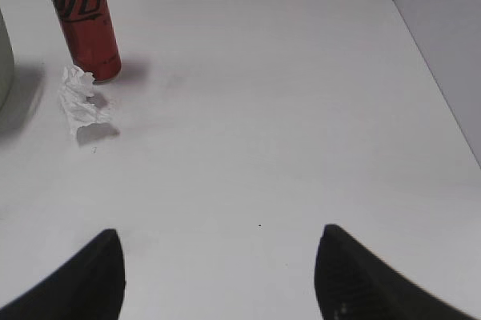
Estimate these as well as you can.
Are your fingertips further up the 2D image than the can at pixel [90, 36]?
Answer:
No.
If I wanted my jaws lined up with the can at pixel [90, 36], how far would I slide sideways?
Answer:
6.0 inches to the left, approximately.
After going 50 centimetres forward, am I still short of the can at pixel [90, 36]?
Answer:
No.
